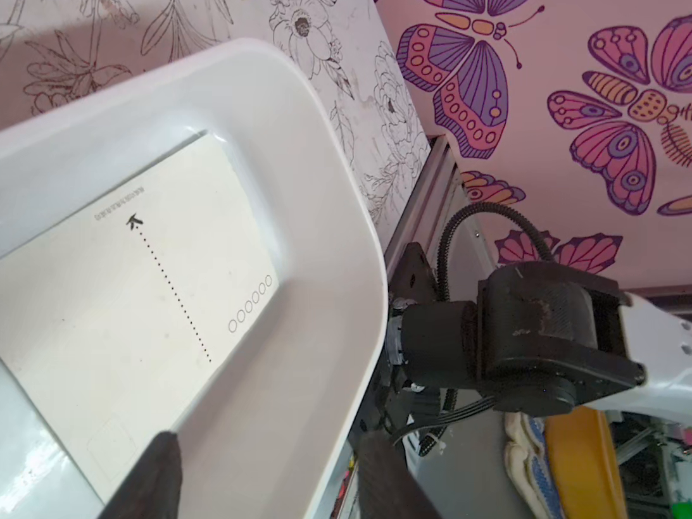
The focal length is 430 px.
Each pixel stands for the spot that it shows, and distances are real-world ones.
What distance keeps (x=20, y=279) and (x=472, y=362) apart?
28.0cm

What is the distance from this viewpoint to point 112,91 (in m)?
0.113

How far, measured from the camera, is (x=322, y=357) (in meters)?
0.236

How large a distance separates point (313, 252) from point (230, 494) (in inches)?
5.07

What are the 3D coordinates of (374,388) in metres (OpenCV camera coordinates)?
(0.017, 0.088, 0.335)

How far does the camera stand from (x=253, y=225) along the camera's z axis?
251 millimetres

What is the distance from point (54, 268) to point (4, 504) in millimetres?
77

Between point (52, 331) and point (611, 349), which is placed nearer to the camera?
point (52, 331)

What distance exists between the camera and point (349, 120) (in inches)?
14.80

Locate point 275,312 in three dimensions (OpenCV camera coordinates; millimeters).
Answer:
(-45, 29, 261)

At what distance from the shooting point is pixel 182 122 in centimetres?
20.8

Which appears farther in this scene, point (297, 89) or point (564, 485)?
point (564, 485)

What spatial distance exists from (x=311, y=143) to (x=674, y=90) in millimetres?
437

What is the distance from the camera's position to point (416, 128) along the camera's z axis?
0.507 m

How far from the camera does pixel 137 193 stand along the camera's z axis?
0.186m

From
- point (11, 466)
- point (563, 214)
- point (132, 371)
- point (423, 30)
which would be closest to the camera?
point (11, 466)

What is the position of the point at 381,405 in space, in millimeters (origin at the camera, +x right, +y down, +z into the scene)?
(22, 99, 334)

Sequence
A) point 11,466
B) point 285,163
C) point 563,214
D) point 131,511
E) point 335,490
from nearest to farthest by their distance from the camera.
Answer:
1. point 131,511
2. point 11,466
3. point 285,163
4. point 335,490
5. point 563,214

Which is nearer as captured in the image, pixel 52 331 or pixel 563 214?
pixel 52 331

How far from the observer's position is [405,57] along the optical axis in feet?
1.774

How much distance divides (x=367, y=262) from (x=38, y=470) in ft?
0.579

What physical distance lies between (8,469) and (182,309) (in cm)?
8.7

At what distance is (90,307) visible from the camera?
16.4 cm
